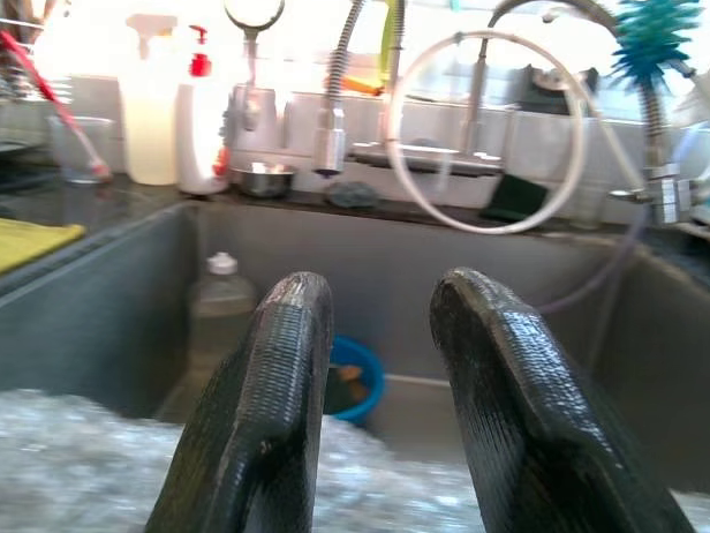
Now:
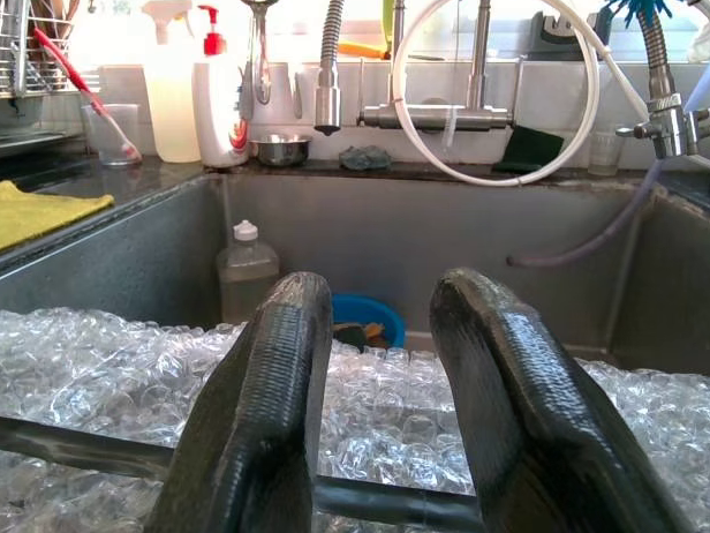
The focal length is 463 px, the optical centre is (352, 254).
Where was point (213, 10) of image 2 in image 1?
[203, 31]
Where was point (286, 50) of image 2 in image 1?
[274, 76]
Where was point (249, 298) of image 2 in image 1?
[221, 336]
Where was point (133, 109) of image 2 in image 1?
[104, 123]
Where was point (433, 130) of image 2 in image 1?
[424, 173]
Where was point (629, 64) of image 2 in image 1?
[614, 122]
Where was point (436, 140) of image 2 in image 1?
[425, 182]
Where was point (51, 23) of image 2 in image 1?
[19, 26]
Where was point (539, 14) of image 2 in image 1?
[529, 66]
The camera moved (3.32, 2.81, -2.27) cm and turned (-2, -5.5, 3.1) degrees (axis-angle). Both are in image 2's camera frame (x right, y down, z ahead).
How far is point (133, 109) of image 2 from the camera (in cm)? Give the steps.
Same point in image 1: (104, 123)
Lens distortion: small
With the camera's turn undone = (104, 123) rotated by (2, 5.5, -3.1) degrees = (150, 124)
Parallax in x = 150 - 133 = 17 px
Pixels from centre = 150 - 352 = -202 px
Depth = (focal length × move right - pixels from centre × move ahead) / parallax = (463 × 3.32 - (-202) × (-2.27)) / 17 = (1537.16 - 458.54) / 17 = 1078.62 / 17 = 63.4 cm
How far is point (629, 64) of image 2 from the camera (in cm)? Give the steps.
Same point in image 1: (614, 122)
Lens distortion: small
With the camera's turn undone = (614, 122) rotated by (2, 5.5, -3.1) degrees = (671, 79)
Parallax in x = 671 - 629 = 42 px
Pixels from centre = 671 - 352 = 319 px
Depth = (focal length × move right - pixels from centre × move ahead) / parallax = (463 × 3.32 - 319 × (-2.27)) / 42 = (1537.16 - (-724.13)) / 42 = 2261.29 / 42 = 53.8 cm
